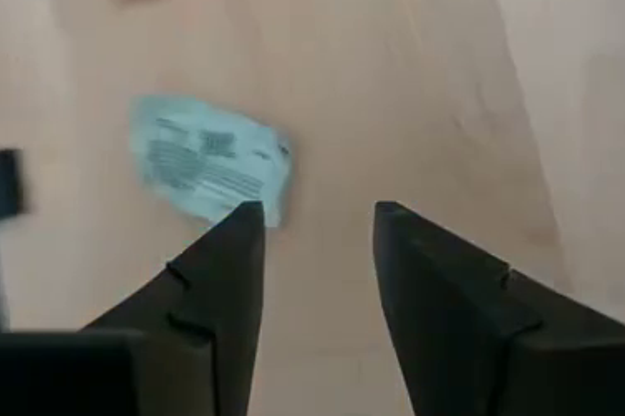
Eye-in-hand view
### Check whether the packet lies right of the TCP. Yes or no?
No.

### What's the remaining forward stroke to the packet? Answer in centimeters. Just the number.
5.2

